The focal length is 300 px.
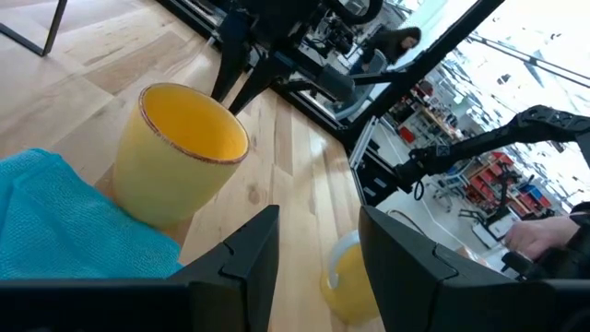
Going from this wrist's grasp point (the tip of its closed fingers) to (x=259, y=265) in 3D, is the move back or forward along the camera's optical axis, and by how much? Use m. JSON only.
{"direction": "back", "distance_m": 0.040}

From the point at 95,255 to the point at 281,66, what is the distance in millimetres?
222

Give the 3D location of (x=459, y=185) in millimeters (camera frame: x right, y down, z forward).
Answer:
(2347, 250, 4290)

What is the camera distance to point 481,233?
13.541 feet

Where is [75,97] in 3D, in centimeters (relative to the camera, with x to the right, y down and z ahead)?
(-23.0, -7.4, 30.7)

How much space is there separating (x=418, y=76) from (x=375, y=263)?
2.461 ft

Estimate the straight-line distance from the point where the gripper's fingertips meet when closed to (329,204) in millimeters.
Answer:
433

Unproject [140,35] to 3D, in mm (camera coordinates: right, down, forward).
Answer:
(-255, -217, 483)

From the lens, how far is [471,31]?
674 millimetres

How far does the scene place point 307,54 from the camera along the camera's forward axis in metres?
0.287

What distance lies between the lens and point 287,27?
0.282 metres

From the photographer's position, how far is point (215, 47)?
0.671m

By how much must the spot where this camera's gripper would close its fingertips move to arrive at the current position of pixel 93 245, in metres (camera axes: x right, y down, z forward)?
(-0.156, 0.036, 0.102)

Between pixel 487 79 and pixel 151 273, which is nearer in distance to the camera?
pixel 151 273

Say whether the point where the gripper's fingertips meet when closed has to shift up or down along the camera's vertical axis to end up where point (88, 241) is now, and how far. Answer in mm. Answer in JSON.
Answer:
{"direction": "down", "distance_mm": 33}

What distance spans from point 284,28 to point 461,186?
466.4 cm

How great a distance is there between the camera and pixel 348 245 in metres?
0.305

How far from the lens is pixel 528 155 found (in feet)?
12.743

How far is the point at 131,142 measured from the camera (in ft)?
0.749

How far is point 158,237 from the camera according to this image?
0.834ft

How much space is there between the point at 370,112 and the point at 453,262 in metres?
0.785

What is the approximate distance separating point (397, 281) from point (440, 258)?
14 mm

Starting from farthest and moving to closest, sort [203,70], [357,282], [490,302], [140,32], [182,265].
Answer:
1. [203,70]
2. [140,32]
3. [357,282]
4. [182,265]
5. [490,302]

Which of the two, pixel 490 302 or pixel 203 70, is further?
pixel 203 70

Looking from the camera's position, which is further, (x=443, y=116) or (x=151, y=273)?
(x=443, y=116)

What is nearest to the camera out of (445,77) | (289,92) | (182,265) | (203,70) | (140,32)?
(182,265)

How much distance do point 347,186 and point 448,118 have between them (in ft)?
14.098
